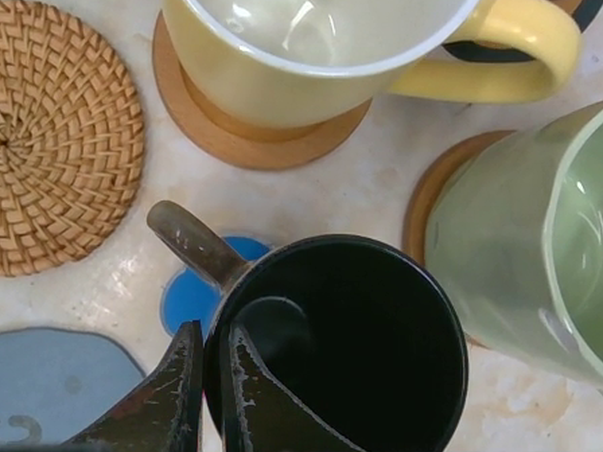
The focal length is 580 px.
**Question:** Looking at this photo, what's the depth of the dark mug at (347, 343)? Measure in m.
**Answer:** 0.185 m

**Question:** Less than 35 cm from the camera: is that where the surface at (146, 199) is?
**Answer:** Yes

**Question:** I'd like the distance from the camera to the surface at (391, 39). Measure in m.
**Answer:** 0.169 m

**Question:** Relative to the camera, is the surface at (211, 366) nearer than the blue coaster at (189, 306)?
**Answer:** Yes

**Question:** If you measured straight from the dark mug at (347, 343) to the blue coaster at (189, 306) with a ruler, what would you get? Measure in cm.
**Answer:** 7.3 cm

